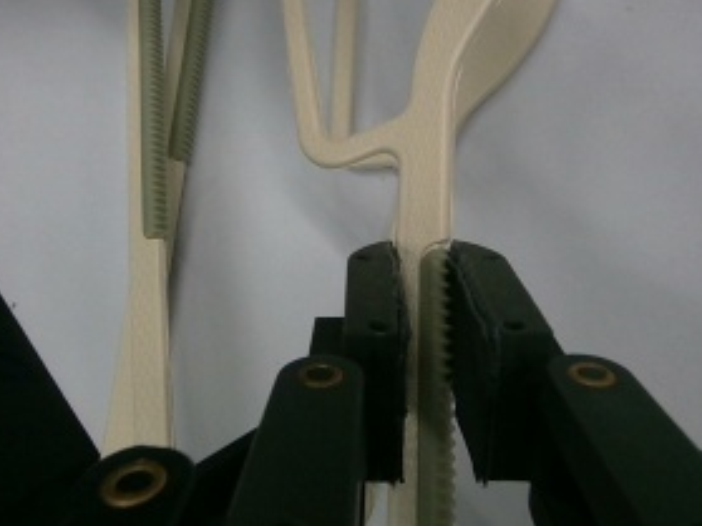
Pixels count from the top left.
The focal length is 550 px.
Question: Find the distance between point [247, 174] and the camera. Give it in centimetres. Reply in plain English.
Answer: The camera sees point [247, 174] at a depth of 16.3 centimeters.

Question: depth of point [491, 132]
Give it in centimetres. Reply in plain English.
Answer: From where the picture was taken, point [491, 132] is about 15.0 centimeters away.

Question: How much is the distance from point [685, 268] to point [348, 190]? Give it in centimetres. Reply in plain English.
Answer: A straight line from point [685, 268] to point [348, 190] would be 8.9 centimeters long.

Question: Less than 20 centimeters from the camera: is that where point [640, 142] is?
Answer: yes

